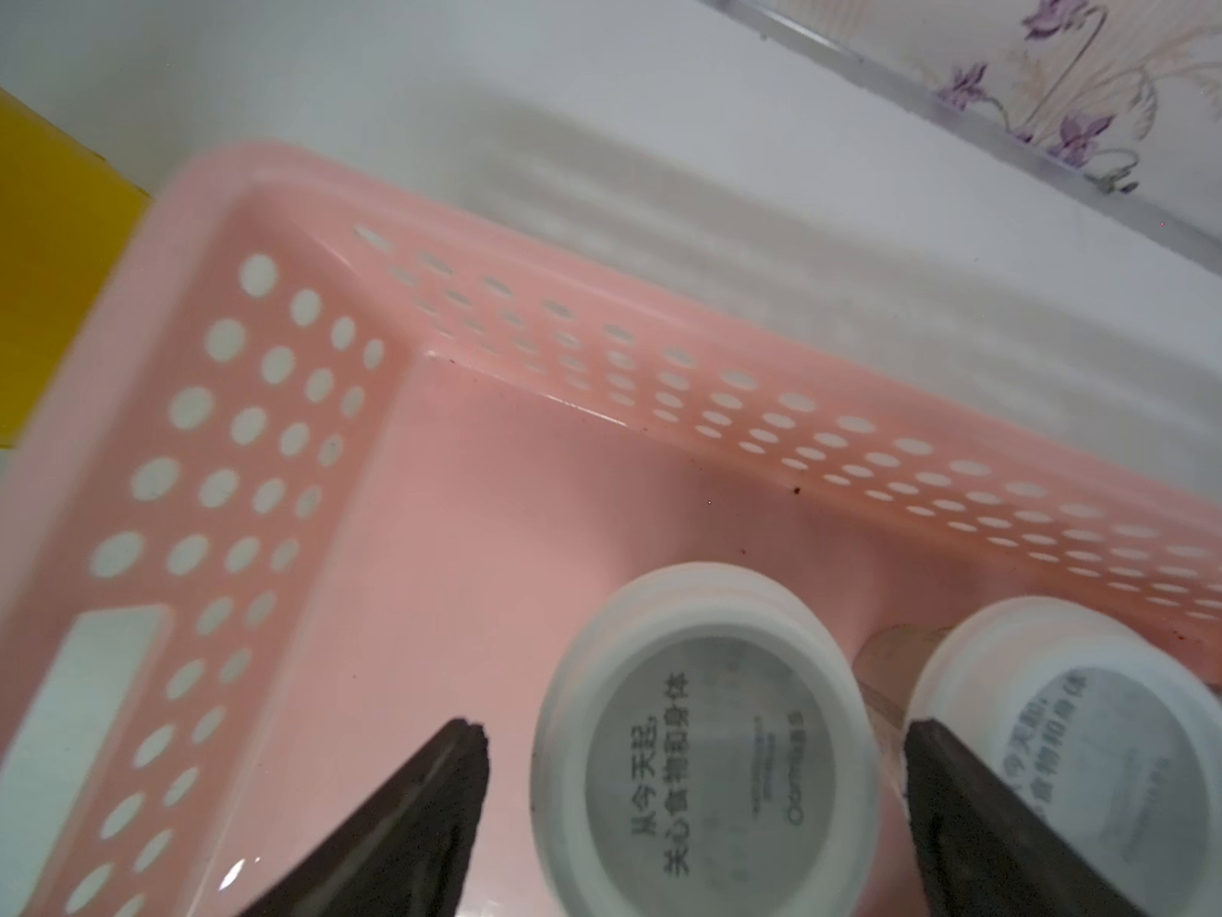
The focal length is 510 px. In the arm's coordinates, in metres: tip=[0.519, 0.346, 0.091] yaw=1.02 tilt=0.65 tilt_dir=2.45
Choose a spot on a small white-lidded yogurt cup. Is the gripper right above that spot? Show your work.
Small white-lidded yogurt cup: at (703, 753)
Where the gripper would land: (680, 745)
Offset right in the image: about 0.004 m
Offset up in the image: about -0.001 m
Image right, in the arm's axes = (cos(yaw), sin(yaw)) = (cos(1.02), sin(1.02)) = (0.523, 0.852)
Image up, in the arm's axes = (-sin(yaw), cos(yaw)) = (-0.852, 0.523)
Move = offset right * image right + offset up * image up = 0.004 * (0.523, 0.852) + (-0.001) * (-0.852, 0.523) = (0.003, 0.003) m
New position = tip + move = (0.519, 0.346) + (0.003, 0.003) = (0.522, 0.349) m
Distance to move = sqrt(0.003^2 + 0.003^2) = 0.004 m
Lined up (within 0.02 m)? 0.004 < 0.02, so yes
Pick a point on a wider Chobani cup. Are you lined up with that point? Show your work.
Wider Chobani cup: at (1089, 720)
Where the gripper would land: (680, 745)
Offset right in the image: about 0.086 m
Offset up in the image: about 0.001 m
Image right, in the arm's axes = (cos(yaw), sin(yaw)) = (cos(1.02), sin(1.02)) = (0.523, 0.852)
Image up, in the arm's axes = (-sin(yaw), cos(yaw)) = (-0.852, 0.523)
Move = offset right * image right + offset up * image up = 0.086 * (0.523, 0.852) + 0.001 * (-0.852, 0.523) = (0.044, 0.074) m
New position = tip + move = (0.519, 0.346) + (0.044, 0.074) = (0.563, 0.420) m
Distance to move = sqrt(0.044^2 + 0.074^2) = 0.086 m
Lined up (within 0.02 m)? 0.086 >= 0.02, so no
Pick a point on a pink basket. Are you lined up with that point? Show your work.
Pink basket: at (382, 431)
Where the gripper would land: (680, 745)
Offset right in the image: about -0.095 m
Offset up in the image: about 0.071 m
Image right, in the arm's axes = (cos(yaw), sin(yaw)) = (cos(1.02), sin(1.02)) = (0.523, 0.852)
Image up, in the arm's axes = (-sin(yaw), cos(yaw)) = (-0.852, 0.523)
Move = offset right * image right + offset up * image up = -0.095 * (0.523, 0.852) + 0.071 * (-0.852, 0.523) = (-0.110, -0.044) m
New position = tip + move = (0.519, 0.346) + (-0.110, -0.044) = (0.409, 0.302) m
Distance to move = sqrt((-0.110)^2 + (-0.044)^2) = 0.118 m
Lined up (within 0.02 m)? 0.118 >= 0.02, so no
